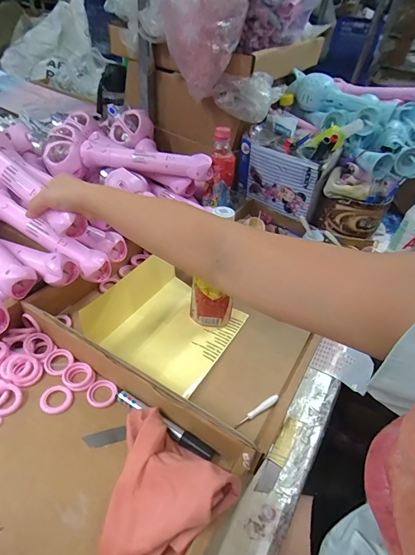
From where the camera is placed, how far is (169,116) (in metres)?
0.801

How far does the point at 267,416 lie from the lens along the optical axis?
1.370 feet

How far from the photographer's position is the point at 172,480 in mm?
305

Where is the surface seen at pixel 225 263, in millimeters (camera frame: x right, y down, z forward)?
(17, -13, 336)

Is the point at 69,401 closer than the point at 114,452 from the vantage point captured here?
No

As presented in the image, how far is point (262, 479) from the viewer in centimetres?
36.8

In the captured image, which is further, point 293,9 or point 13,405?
point 293,9

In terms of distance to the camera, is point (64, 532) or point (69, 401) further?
point (69, 401)

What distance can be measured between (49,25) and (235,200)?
1.424m

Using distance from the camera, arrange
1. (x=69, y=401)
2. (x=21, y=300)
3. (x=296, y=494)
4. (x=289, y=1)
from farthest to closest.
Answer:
(x=289, y=1) → (x=21, y=300) → (x=69, y=401) → (x=296, y=494)

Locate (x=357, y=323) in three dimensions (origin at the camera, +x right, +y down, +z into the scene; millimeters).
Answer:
(112, 35, 258)

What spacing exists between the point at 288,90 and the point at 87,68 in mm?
960

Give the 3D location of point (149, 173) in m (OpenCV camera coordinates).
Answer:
(-0.122, -0.213, 0.699)

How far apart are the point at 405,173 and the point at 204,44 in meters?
0.436

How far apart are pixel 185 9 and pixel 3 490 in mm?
712

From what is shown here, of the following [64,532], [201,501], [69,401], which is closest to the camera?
[201,501]

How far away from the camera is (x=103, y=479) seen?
34.2 cm

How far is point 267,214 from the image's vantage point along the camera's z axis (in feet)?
2.600

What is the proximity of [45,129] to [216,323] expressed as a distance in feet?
2.289

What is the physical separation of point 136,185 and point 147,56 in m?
0.283

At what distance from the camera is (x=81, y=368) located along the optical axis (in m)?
0.436

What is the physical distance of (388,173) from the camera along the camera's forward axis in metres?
0.709

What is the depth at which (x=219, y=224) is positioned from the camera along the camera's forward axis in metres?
0.348
